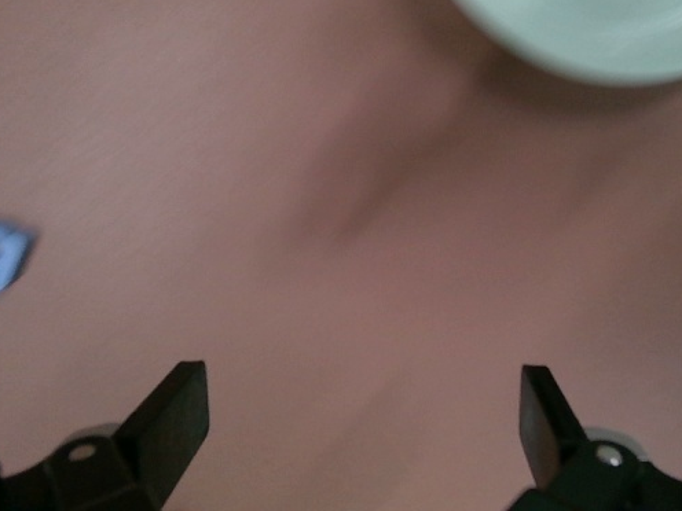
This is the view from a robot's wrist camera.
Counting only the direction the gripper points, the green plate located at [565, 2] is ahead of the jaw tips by 3 inches.
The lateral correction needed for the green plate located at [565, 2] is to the right.
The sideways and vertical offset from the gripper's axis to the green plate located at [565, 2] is 3 inches to the right and 5 inches up.
